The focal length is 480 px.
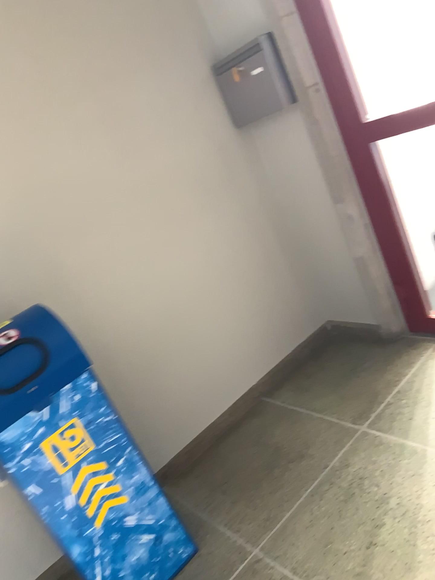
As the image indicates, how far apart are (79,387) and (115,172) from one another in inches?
40.4

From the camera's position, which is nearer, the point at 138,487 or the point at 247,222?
the point at 138,487

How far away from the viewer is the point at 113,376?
2158 millimetres

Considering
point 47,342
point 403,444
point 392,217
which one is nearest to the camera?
point 47,342

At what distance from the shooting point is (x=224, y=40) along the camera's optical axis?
2.35m

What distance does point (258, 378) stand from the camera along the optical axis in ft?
8.65

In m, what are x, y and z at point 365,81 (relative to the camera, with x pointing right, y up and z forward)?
(0.80, 1.14, 2.66)

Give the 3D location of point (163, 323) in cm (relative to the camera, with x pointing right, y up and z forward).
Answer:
(-26, -17, 231)

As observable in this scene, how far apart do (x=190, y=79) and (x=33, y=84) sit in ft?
2.50

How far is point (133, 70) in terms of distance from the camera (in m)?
2.20

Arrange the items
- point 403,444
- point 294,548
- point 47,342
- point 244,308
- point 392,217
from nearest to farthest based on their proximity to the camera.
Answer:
point 47,342
point 294,548
point 403,444
point 392,217
point 244,308

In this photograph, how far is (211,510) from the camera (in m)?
1.99

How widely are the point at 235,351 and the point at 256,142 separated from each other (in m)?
1.11

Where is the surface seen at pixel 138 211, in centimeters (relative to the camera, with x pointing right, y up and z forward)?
(-37, 36, 222)

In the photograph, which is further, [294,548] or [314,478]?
[314,478]

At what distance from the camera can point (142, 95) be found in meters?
2.23

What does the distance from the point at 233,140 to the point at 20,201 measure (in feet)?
3.74

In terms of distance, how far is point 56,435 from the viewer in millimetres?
1513

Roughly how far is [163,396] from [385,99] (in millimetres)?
2770

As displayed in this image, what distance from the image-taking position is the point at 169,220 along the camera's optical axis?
231 centimetres

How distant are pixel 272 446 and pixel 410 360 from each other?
0.79 m

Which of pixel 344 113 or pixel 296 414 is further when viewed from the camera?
pixel 296 414

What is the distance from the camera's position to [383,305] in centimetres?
251
